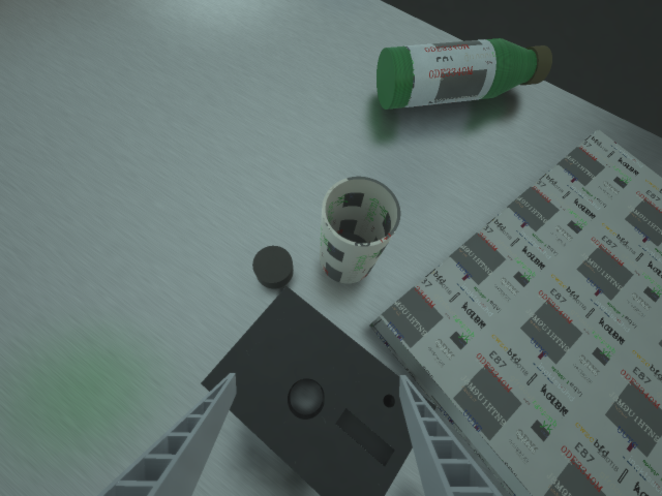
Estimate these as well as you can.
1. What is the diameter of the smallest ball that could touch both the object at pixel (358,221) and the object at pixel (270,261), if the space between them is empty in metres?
0.019
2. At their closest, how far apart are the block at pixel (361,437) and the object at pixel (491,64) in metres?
0.174
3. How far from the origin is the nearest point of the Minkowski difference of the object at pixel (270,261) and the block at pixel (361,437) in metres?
0.008
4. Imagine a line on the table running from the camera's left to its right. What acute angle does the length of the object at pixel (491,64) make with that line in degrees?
11
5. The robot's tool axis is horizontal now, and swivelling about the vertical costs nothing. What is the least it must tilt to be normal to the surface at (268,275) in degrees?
89
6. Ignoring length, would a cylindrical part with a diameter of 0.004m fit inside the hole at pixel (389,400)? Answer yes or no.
yes
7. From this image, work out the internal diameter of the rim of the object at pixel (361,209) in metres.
0.038
